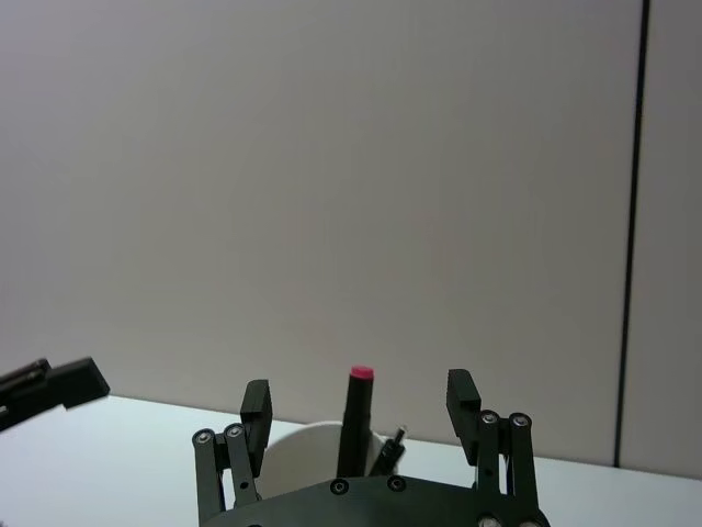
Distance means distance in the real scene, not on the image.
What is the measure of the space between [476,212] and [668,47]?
0.480 feet

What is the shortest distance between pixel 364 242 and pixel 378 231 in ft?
0.054

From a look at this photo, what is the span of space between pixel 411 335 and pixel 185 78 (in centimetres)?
29.9

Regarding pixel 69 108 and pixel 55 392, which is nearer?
pixel 55 392

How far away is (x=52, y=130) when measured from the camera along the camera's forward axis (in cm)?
44.5

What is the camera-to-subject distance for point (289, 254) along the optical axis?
0.398 metres

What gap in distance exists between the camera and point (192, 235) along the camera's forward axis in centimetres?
43.1

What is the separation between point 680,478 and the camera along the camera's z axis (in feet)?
1.098

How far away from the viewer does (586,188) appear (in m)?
0.292

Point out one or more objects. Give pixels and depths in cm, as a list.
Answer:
- black pen (357, 422): 25.7 cm

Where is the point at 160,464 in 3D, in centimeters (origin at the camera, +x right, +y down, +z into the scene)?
(-18.7, 20.0, 42.7)

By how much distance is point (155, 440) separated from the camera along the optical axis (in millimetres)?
462

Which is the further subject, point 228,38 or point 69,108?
point 69,108

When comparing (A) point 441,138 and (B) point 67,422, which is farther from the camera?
(B) point 67,422

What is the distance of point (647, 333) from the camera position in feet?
1.015

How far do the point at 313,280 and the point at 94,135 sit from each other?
10.50 inches

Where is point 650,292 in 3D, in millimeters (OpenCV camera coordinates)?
(212, 20, 300)

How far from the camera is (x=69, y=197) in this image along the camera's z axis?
0.469m
